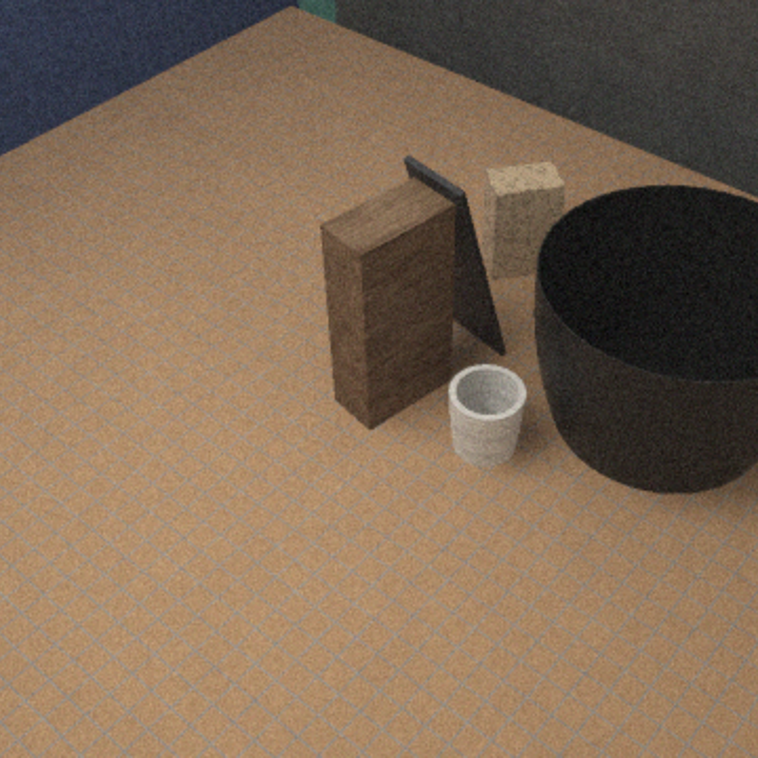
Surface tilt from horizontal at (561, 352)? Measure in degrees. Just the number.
87

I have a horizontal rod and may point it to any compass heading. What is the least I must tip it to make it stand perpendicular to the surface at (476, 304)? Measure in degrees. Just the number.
16

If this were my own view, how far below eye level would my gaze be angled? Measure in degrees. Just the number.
45

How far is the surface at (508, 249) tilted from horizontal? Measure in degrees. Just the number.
90

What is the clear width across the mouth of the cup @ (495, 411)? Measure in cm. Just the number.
4.6

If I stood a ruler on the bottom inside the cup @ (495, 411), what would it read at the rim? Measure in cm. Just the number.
4.8

